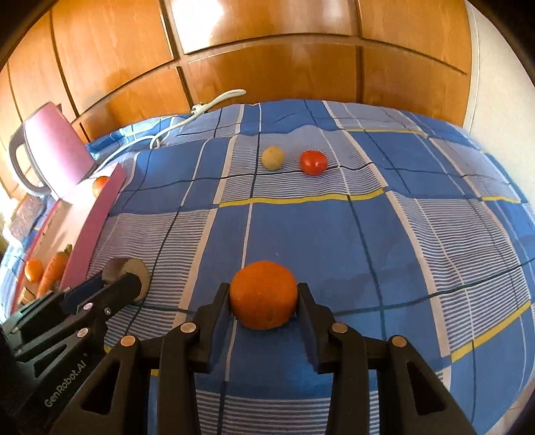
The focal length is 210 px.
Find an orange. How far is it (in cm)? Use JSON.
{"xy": [264, 287], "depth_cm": 10.0}
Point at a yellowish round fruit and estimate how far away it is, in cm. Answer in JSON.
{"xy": [272, 156], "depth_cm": 21.5}
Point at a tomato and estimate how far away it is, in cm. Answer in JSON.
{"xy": [313, 162], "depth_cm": 19.7}
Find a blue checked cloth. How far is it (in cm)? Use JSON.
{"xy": [413, 236], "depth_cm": 13.2}
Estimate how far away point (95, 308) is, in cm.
8.2
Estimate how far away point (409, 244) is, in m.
0.129
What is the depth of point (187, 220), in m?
0.192
